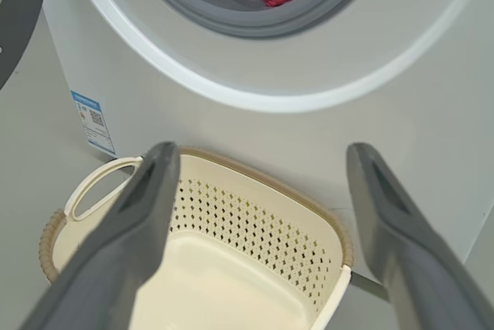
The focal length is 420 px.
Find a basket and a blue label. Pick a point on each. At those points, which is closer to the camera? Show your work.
Basket: at (212, 291), depth: about 54.9 cm
Blue label: at (91, 121), depth: about 66.0 cm
Comparison: 54.9 < 66.0
Closer to the camera: basket
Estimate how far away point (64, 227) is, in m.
0.444
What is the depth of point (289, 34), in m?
0.414
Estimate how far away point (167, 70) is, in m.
0.505
